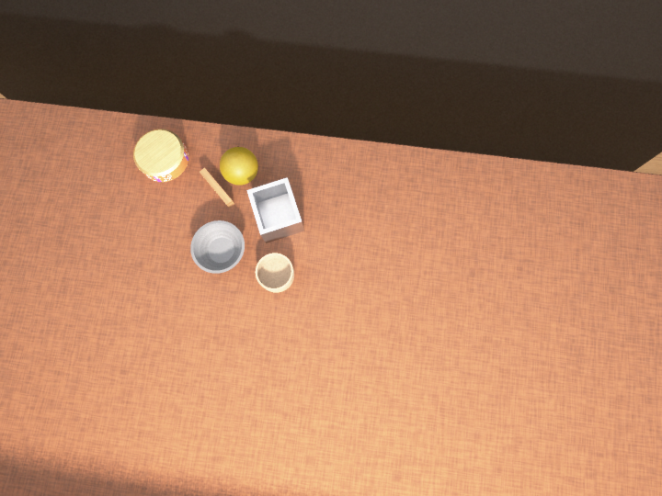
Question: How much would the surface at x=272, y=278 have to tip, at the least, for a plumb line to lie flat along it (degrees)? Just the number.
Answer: 90

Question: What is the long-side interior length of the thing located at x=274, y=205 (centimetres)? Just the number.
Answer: 6.3

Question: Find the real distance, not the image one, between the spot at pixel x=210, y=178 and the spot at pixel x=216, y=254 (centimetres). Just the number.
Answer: 12.9

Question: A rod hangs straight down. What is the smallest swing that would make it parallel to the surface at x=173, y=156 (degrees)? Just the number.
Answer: 89

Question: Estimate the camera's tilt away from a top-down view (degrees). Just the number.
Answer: 14

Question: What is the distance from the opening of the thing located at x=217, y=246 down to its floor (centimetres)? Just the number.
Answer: 2.4

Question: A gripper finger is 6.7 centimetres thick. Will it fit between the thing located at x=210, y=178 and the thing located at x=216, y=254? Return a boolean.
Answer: false

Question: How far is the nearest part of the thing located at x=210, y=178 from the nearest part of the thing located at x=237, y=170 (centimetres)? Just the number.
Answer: 1.5

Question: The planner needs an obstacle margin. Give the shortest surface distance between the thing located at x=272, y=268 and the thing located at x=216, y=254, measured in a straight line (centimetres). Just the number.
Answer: 2.7

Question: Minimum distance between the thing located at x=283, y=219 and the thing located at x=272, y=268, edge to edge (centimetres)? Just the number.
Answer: 2.7

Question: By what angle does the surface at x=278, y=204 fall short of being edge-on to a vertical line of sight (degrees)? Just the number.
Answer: 90

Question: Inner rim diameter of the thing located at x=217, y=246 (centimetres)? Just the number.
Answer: 7.8

